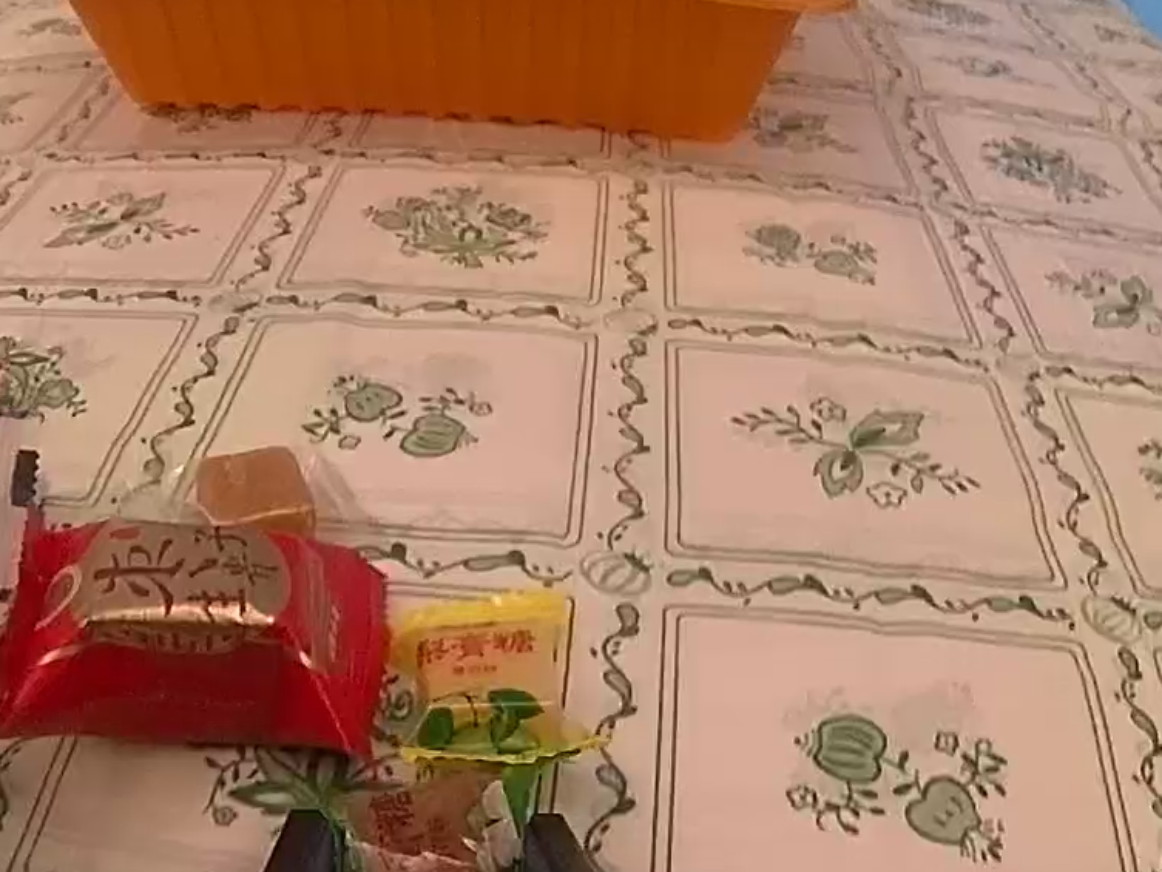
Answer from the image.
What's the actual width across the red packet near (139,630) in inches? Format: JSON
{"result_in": 1.4}
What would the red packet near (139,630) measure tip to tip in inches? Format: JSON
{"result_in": 2.5}
